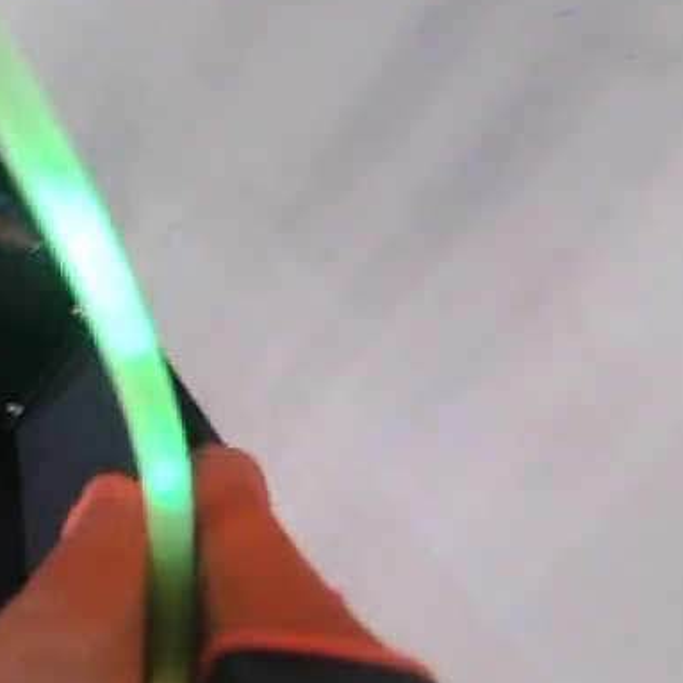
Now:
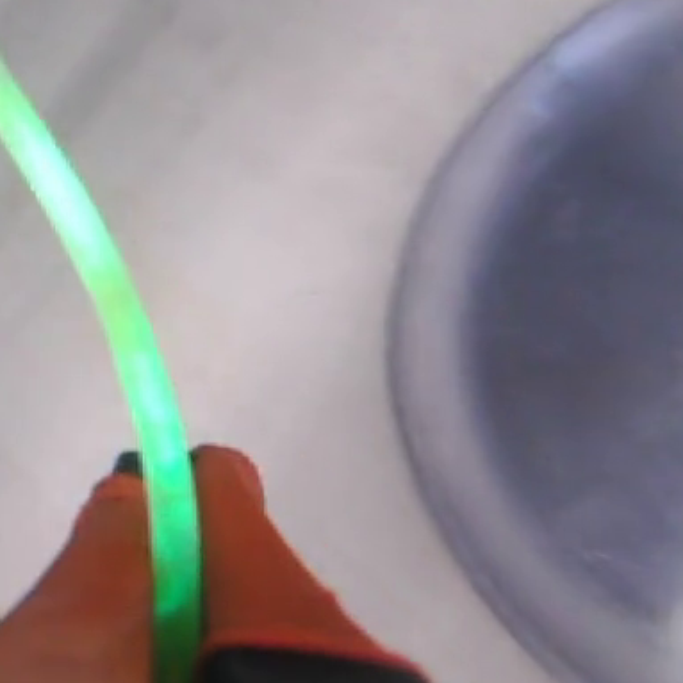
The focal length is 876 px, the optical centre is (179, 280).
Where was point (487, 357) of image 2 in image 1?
out of view
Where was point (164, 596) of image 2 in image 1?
moved
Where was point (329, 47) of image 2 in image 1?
out of view
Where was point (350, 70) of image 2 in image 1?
out of view
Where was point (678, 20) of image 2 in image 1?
out of view
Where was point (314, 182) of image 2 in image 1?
out of view
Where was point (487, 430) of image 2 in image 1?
out of view
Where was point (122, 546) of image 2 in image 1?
on the gripper
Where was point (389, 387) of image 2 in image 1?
out of view
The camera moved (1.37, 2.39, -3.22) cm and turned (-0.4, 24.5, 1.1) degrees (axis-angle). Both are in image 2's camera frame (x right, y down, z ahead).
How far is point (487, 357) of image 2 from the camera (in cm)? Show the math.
Same point in image 1: out of view, so can't triangulate
Estimated depth ≈ 28.5 cm
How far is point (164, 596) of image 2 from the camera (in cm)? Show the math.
Same point in image 1: it moved, so can't triangulate
Estimated depth ≈ 8.8 cm
